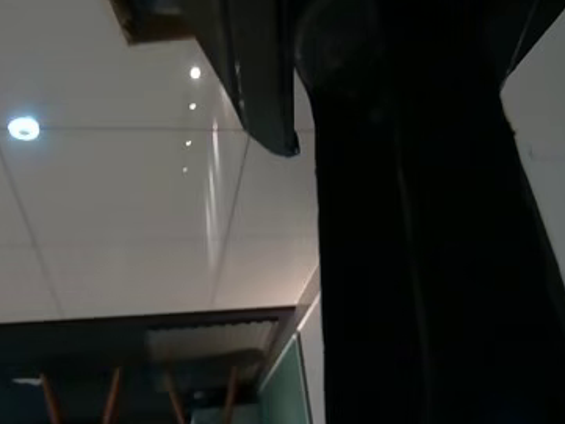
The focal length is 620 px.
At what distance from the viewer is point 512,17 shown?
8.2 cm

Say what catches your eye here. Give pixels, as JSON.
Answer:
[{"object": "rounded black grip", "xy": [420, 247]}]

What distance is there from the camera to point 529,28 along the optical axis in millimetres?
91

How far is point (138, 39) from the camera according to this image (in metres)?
0.916

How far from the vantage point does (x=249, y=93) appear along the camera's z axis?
8.6cm

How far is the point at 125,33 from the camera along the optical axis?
35.68 inches

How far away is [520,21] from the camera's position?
8.4 centimetres
